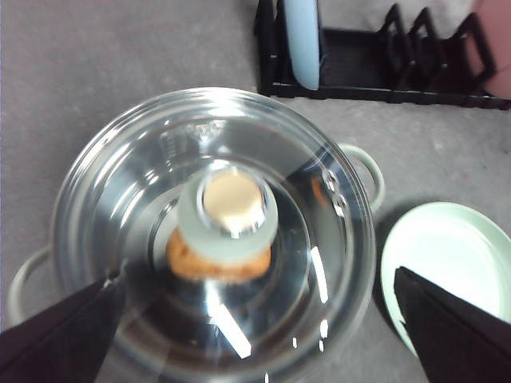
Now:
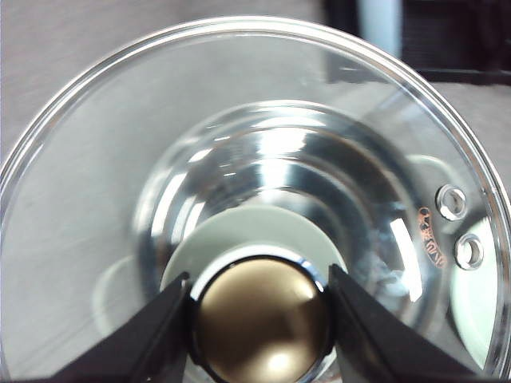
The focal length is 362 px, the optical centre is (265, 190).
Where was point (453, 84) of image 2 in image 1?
[369, 101]
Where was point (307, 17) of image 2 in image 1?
[241, 40]
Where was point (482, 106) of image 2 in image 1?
[395, 120]
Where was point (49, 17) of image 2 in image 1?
out of view
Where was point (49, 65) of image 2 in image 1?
out of view
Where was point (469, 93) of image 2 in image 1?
[383, 109]
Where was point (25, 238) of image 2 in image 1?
out of view
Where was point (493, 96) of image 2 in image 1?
[403, 112]
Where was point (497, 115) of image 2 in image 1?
[408, 127]
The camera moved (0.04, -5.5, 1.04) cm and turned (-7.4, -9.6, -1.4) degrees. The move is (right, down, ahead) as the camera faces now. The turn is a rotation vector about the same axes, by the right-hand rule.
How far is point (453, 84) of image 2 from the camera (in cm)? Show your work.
In image 1: (369, 101)
Lens distortion: small
Without the rotation = (369, 101) rotated by (7.4, 9.6, 1.4) degrees = (448, 45)
Parallax in y = 45 - 84 = -39 px
Pixels from centre = 45 - 190 = -145 px
Depth = (focal length × move down - pixels from centre × move ahead) / parallax = (362 × (-5.5) - (-145) × 1.04) / (-39) = (-1991 - (-150.8)) / (-39) = -1840.2 / (-39) = 47.2 cm
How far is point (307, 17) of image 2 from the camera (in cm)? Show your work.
In image 1: (241, 40)
Lens distortion: small
Without the rotation = (241, 40) rotated by (7.4, 9.6, 1.4) degrees = (307, -19)
Parallax in y = -19 - 17 = -36 px
Pixels from centre = -19 - 190 = -209 px
Depth = (focal length × move down - pixels from centre × move ahead) / parallax = (362 × (-5.5) - (-209) × 1.04) / (-36) = (-1991 - (-217.36)) / (-36) = -1773.64 / (-36) = 49.3 cm
